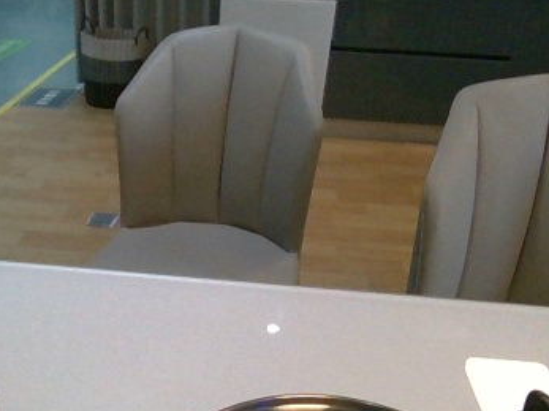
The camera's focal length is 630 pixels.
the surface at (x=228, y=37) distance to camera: 1.524 meters
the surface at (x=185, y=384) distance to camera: 0.625 meters
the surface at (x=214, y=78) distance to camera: 1.521 meters
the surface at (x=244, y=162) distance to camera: 1.544 meters
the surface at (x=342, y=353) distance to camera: 0.699 meters
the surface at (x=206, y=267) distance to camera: 1.419 meters
